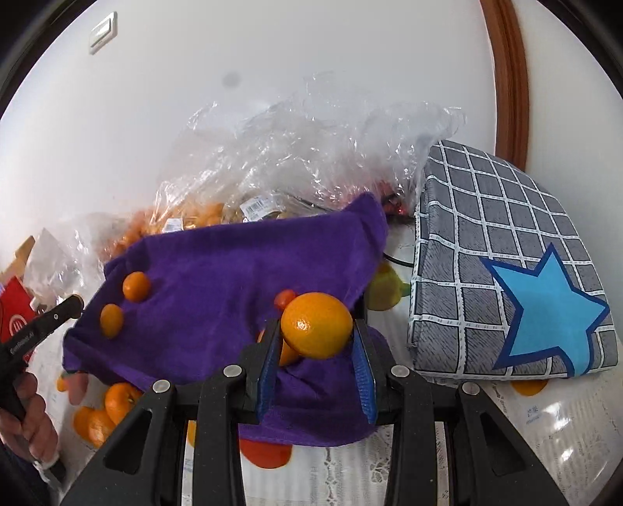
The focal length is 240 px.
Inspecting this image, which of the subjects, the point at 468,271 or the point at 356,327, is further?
the point at 468,271

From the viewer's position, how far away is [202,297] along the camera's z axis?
233 mm

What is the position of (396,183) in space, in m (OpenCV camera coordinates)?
(0.090, -0.091, 0.249)

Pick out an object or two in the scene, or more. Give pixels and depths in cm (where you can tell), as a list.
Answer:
- blue star (526, 280)
- large orange (316, 325): 10.2 cm

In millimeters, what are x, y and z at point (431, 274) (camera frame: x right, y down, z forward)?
(99, 9, 190)

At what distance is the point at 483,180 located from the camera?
23.6cm

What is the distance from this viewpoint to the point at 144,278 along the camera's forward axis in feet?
0.80

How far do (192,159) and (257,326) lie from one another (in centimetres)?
31.9

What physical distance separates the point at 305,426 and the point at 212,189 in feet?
1.19

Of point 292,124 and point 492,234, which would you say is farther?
point 292,124

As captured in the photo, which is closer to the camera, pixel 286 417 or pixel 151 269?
pixel 286 417

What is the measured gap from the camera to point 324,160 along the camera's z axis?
30.0 cm

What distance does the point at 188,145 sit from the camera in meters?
0.33

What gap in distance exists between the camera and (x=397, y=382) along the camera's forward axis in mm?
70

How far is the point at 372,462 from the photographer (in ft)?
0.34

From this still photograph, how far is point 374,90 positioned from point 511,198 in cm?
27.9

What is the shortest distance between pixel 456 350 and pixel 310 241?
7.26 inches

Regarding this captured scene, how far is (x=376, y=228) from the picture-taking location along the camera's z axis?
0.791 feet
